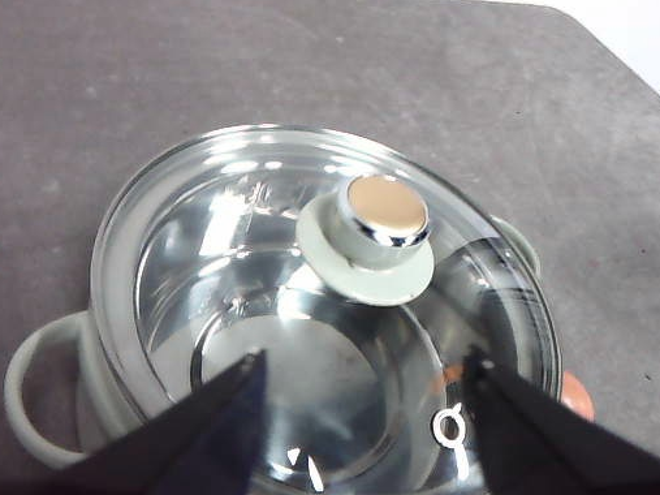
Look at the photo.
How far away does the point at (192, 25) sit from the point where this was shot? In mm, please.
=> 663 mm.
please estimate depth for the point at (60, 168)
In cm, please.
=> 48.1 cm.
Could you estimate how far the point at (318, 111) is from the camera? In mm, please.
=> 631 mm.
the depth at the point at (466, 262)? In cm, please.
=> 36.9 cm.
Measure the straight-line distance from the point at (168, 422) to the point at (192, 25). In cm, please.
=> 64.7 cm.
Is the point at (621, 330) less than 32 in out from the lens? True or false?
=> True.
